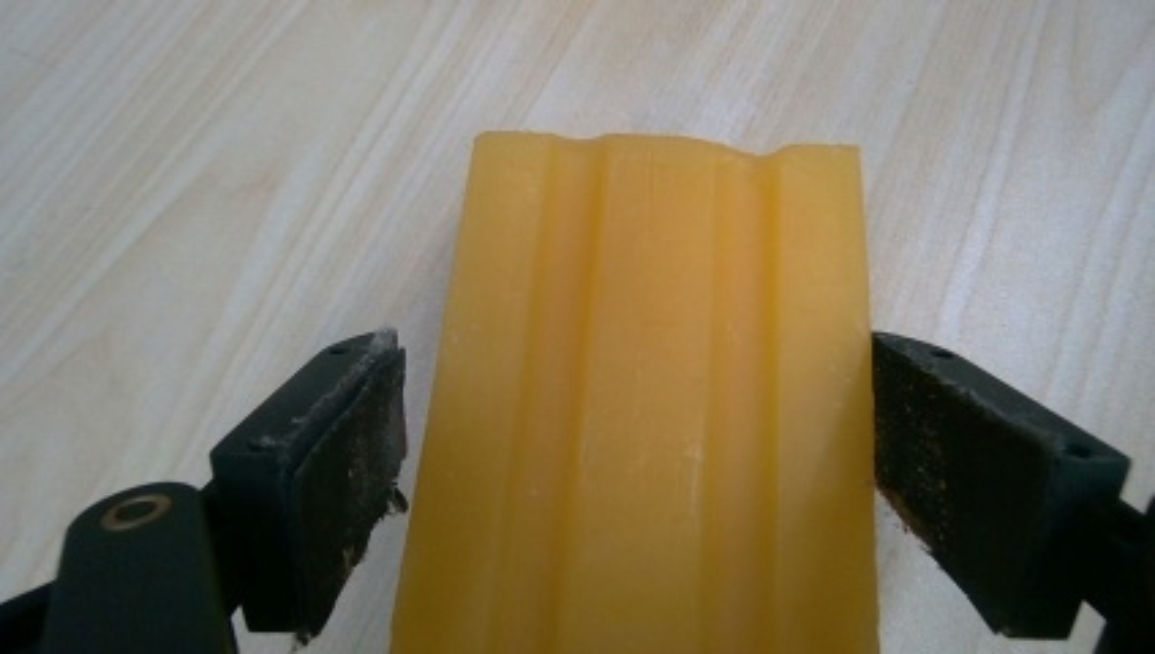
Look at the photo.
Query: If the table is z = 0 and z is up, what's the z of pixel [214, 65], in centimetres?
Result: It's 0.0 centimetres up.
